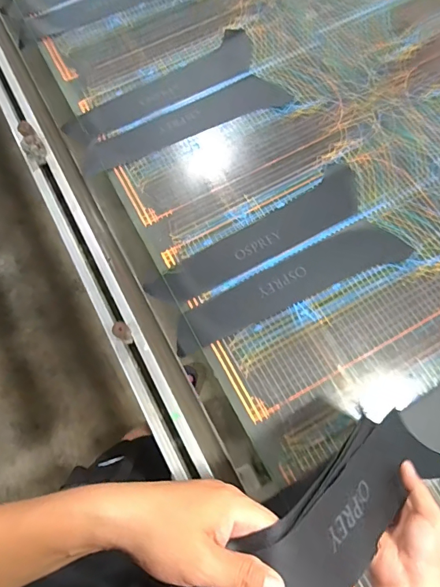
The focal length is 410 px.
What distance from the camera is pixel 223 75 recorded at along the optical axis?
87.4 cm

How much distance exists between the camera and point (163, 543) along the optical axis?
0.282 m

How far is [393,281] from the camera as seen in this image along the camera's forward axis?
0.696 metres

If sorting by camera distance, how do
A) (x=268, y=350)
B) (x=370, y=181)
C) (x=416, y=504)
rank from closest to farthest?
(x=416, y=504) < (x=268, y=350) < (x=370, y=181)

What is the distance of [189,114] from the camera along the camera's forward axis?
843mm

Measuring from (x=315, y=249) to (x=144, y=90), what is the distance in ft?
1.691

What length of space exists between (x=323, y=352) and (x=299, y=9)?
2.634 ft

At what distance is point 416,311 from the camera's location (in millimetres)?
678

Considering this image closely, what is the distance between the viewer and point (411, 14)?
91.1 cm

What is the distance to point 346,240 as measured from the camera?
2.380 ft

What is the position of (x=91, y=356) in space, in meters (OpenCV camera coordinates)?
(-0.445, 0.219, 1.410)

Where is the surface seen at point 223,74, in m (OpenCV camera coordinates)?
(0.007, -0.472, 0.876)

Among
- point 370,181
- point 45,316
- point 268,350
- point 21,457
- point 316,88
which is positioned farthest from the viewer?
point 45,316

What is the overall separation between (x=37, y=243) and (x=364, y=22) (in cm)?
123.1

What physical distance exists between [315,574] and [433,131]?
79.7 cm

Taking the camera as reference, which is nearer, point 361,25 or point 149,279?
point 149,279

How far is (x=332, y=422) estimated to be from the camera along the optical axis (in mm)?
629

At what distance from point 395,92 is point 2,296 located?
141.0 cm

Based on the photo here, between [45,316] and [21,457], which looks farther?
[45,316]

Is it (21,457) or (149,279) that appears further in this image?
(21,457)

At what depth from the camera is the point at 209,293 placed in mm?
698

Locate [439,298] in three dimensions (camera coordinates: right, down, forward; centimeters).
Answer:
(36.8, 0.8, 68.4)

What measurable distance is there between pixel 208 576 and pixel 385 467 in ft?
0.826
